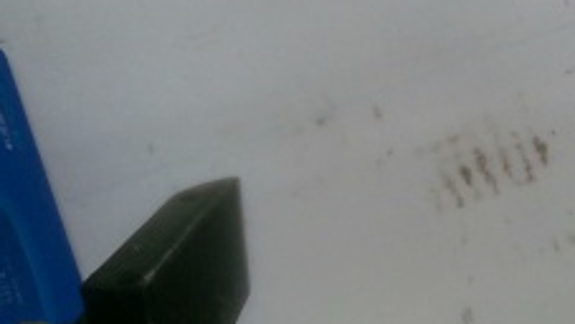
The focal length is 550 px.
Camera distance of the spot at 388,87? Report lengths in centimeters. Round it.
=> 30 cm.
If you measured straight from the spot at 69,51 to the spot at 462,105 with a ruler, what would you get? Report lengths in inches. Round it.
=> 9 in.
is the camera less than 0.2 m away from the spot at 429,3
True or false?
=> False.
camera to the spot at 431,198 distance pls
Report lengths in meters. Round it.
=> 0.30 m.
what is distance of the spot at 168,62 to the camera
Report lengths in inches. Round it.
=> 13 in.
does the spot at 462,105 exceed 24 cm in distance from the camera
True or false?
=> True.
